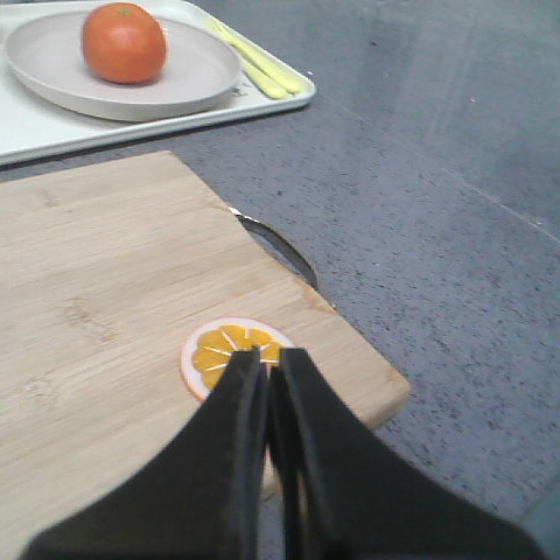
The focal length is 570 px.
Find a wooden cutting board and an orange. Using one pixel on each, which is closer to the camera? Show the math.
Wooden cutting board: at (53, 292), depth ≈ 29.2 cm
Orange: at (123, 41), depth ≈ 46.6 cm
Compare the depths: 29.2 < 46.6
Answer: wooden cutting board
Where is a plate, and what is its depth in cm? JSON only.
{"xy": [201, 72], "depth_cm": 55.1}
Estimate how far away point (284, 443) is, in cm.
10.3
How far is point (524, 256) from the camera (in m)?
0.407
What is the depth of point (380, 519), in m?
0.063
